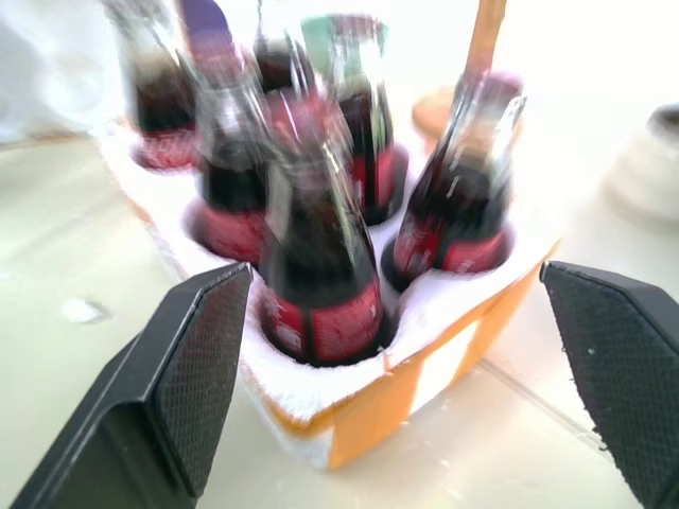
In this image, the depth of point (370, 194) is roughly 23.9 cm.
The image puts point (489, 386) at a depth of 26.2 cm.
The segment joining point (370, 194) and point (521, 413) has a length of 16.1 cm.
